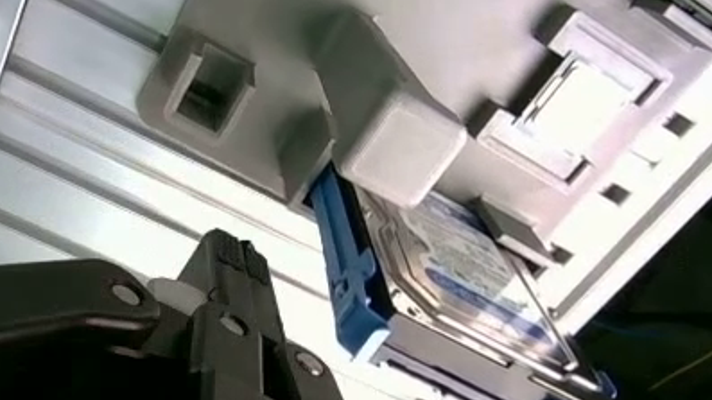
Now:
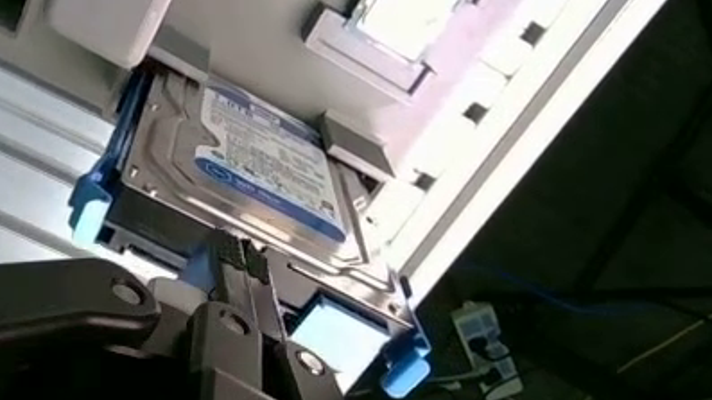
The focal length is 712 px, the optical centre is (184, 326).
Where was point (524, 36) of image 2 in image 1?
[669, 127]
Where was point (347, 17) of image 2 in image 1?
[516, 115]
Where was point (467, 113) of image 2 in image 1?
[606, 194]
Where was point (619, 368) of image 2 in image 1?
[652, 386]
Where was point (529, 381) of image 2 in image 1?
hidden
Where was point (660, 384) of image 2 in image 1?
out of view
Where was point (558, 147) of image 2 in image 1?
hidden
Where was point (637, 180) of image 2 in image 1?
hidden
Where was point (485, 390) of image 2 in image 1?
out of view
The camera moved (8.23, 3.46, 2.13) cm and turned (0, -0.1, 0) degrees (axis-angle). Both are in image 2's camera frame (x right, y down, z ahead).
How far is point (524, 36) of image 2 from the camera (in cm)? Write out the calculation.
In image 1: (669, 127)
Lens distortion: too large to triangulate
Depth ≈ 31.5 cm
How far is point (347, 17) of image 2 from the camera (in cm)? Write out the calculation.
In image 1: (516, 115)
Lens distortion: small
With the camera's turn undone = (516, 115) rotated by (0, 0.1, 0) degrees = (518, 115)
Shift in x = 518 - 347 = 171 px
Pixels from centre = 518 - 184 = 334 px
Depth = (focal length × move right - pixels from centre × move ahead) / shift = (712 × 8.23 - 334 × 2.13) / 171 = (5859.76 - 711.42) / 171 = 5148.34 / 171 = 30.1 cm
